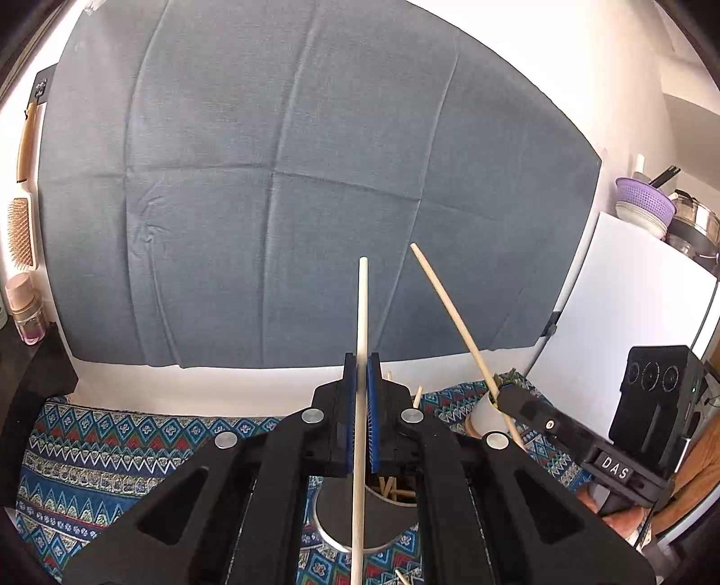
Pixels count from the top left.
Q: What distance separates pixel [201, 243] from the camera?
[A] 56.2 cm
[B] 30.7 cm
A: [B]
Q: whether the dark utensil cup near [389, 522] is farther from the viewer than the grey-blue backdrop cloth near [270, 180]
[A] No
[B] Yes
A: [A]
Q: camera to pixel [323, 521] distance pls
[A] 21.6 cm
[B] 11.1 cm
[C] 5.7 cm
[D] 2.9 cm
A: [A]
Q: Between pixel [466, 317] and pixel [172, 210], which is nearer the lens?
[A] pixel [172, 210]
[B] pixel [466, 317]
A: [A]
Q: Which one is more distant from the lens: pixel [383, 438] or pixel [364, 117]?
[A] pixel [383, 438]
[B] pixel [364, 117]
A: [B]
